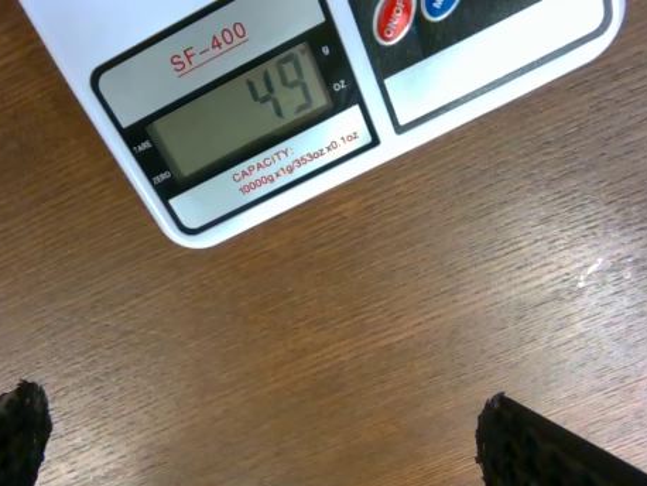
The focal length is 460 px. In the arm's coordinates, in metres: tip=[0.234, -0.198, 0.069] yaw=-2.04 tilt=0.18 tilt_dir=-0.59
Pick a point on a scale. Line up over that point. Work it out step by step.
Scale: at (253, 98)
Where the gripper would land: (266, 287)
Error right in the image ≈ -0.005 m
Error up in the image ≈ 0.066 m
Image right, in the arm's axes = (cos(yaw), sin(yaw)) = (cos(-2.04), sin(-2.04)) = (-0.452, -0.892)
Image up, in the arm's axes = (-sin(yaw), cos(yaw)) = (0.892, -0.452)
Move = error right × image right + error up × image up = -0.005 × (-0.452, -0.892) + 0.066 × (0.892, -0.452) = (0.061, -0.025) m
Target = tip + move = (0.234, -0.198) + (0.061, -0.025) = (0.295, -0.223) m
Length of the move = √(0.061² + (-0.025)²) = 0.066 m
Lined up already (within 0.02 m)? 0.066 ≥ 0.02, so no
